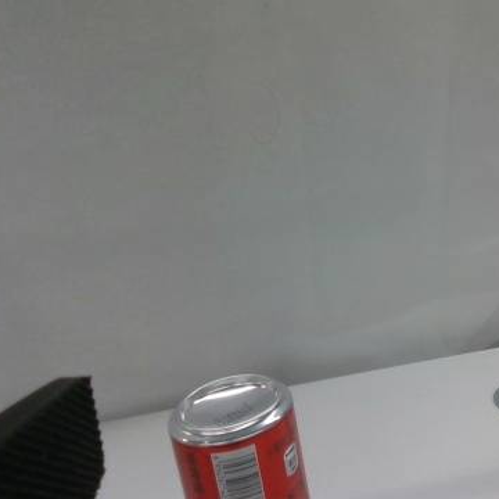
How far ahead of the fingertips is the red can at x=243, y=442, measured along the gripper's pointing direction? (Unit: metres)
0.119 metres
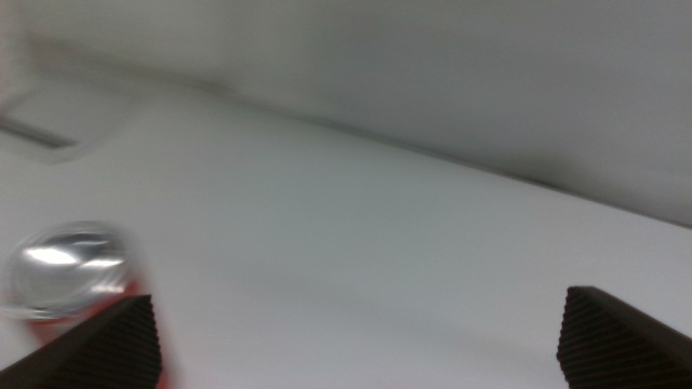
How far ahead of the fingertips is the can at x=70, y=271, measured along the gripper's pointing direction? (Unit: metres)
0.101 metres
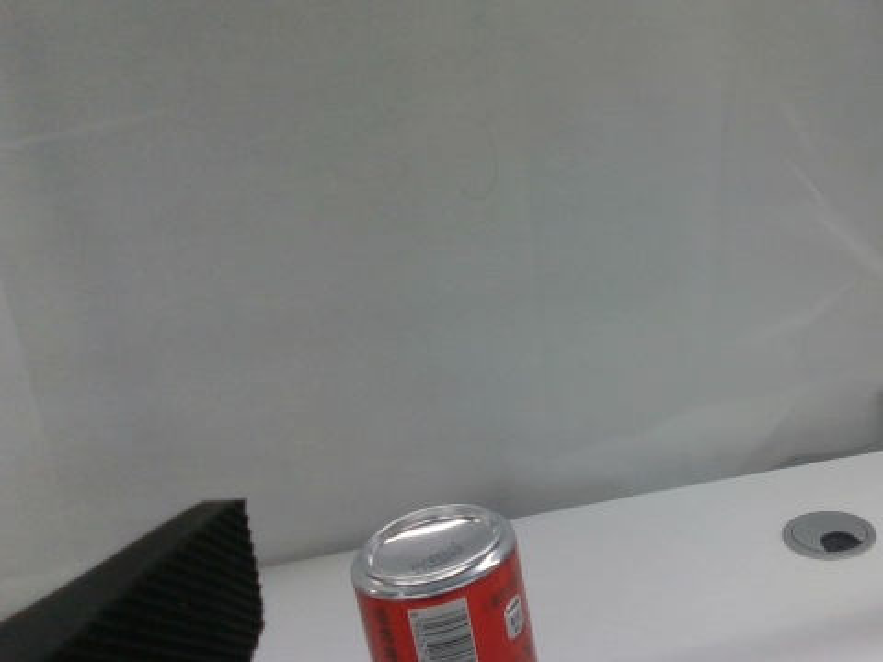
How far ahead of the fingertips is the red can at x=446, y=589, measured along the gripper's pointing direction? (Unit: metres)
0.119 metres
